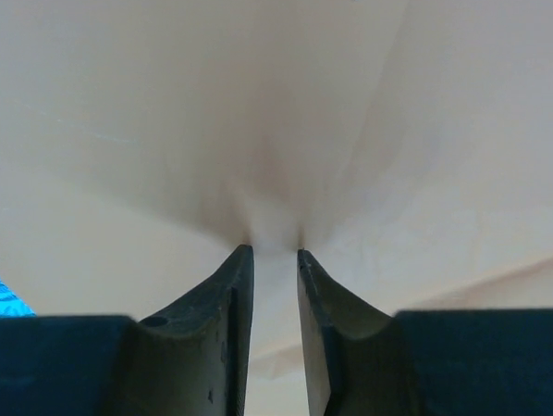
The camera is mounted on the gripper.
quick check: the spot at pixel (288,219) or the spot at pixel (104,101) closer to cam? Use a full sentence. In the depth comparison of the spot at pixel (288,219) and the spot at pixel (104,101), the closer one is the spot at pixel (104,101).
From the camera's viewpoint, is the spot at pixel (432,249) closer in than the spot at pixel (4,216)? no
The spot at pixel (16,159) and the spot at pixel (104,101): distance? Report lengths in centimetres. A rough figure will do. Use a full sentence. The spot at pixel (104,101) lies at a distance from the spot at pixel (16,159) of about 4 centimetres.
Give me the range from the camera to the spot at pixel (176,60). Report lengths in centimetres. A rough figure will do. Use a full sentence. The spot at pixel (176,60) is at a depth of 11 centimetres.
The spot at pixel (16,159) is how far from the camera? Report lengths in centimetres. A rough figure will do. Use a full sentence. The spot at pixel (16,159) is at a depth of 13 centimetres.
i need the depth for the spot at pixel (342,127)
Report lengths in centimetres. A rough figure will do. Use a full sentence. From where the picture was taken, the spot at pixel (342,127) is about 13 centimetres away.
